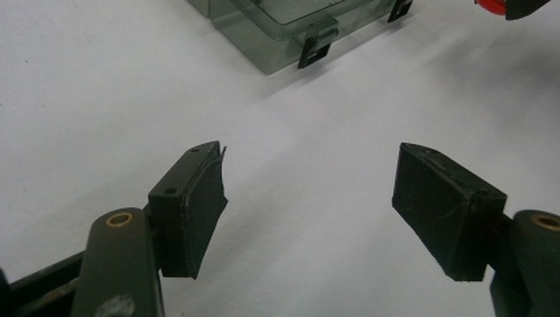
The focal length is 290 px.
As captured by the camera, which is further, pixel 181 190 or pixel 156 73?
pixel 156 73

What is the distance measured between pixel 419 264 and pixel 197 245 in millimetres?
128

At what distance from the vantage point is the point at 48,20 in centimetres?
17.6

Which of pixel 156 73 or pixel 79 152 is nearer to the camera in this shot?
pixel 79 152

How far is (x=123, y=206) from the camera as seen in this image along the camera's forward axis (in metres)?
0.13

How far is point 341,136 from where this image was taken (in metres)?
0.18

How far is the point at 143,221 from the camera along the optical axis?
0.229 feet

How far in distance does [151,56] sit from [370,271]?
0.592ft

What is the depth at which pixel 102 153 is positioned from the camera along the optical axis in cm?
14.3

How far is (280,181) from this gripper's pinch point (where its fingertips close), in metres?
0.05

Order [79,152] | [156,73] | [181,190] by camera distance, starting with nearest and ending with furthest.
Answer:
[181,190] < [79,152] < [156,73]

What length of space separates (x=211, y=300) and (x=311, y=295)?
1.78 inches

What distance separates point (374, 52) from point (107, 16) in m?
0.20

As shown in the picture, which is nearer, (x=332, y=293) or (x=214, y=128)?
(x=332, y=293)

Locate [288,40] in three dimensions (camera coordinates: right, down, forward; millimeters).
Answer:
(5, -71, 172)

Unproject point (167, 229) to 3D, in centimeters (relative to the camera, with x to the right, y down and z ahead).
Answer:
(-2.8, 1.8, 7.1)

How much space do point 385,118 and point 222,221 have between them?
0.437ft

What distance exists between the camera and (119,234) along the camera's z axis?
65 millimetres

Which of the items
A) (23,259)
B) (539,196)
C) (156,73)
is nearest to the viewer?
(23,259)

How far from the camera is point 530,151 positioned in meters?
0.22

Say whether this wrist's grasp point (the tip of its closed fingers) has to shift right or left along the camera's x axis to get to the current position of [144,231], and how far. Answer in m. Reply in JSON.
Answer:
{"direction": "left", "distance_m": 0.041}

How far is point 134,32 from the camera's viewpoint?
0.613ft

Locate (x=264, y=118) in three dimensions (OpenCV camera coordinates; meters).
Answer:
(-0.009, -0.025, 0.178)

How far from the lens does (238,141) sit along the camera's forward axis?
165 millimetres

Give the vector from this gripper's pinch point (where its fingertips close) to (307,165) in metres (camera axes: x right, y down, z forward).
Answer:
(0.006, 0.002, 0.057)

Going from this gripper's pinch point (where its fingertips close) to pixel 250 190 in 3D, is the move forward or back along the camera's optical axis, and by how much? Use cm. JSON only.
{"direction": "forward", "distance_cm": 4.1}

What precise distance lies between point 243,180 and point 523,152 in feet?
0.72
